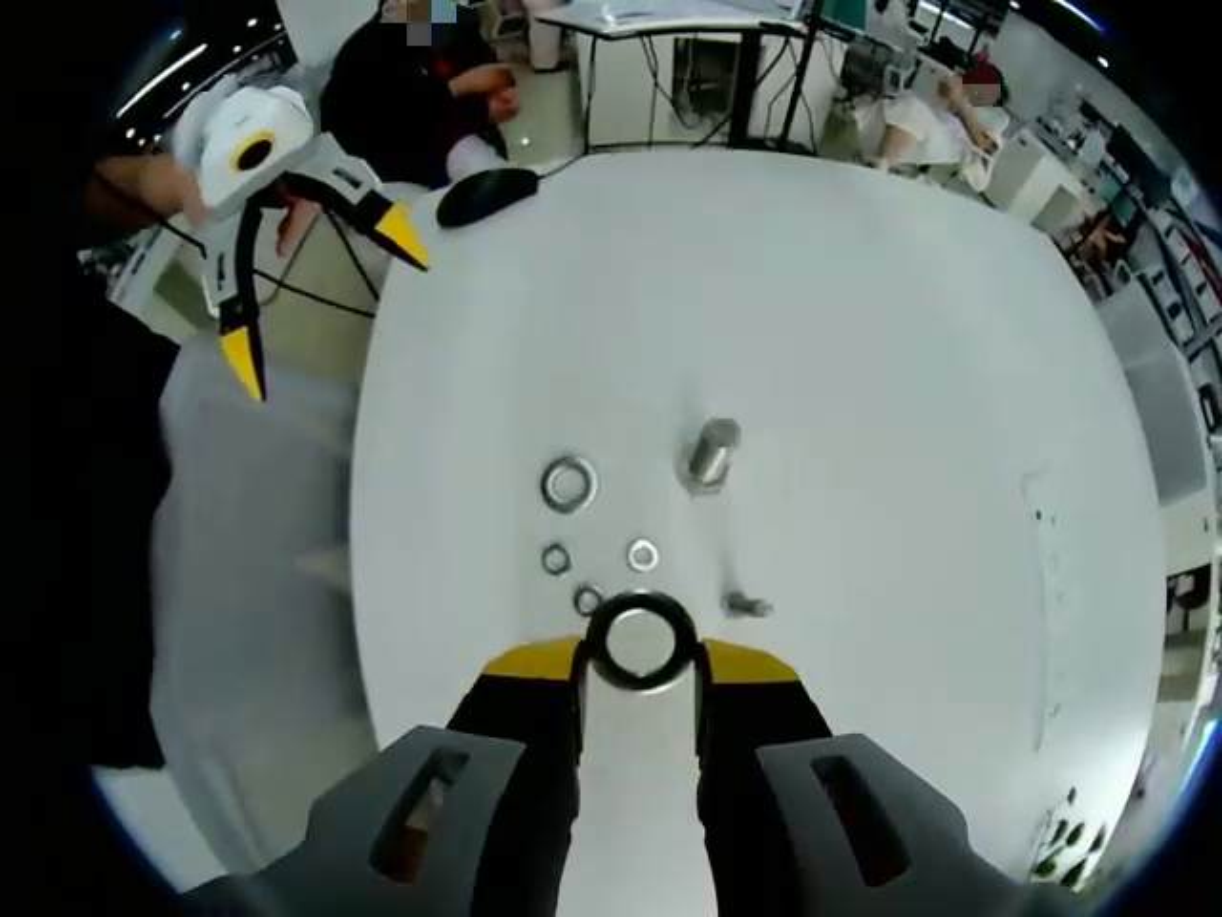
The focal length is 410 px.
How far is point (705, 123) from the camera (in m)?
1.036
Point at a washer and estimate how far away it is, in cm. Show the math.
Pixel: (562, 467)
Endpoints: (542, 496), (594, 471)
Apparent size = √((594 - 542)² + (496 - 471)²) = 58 px
Physical size ≈ 3.6 cm
Depth = focal length × physical size / apparent size = 410 × 3.6 / 58 = 25.4 cm
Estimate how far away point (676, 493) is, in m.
0.246
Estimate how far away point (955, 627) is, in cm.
20.6
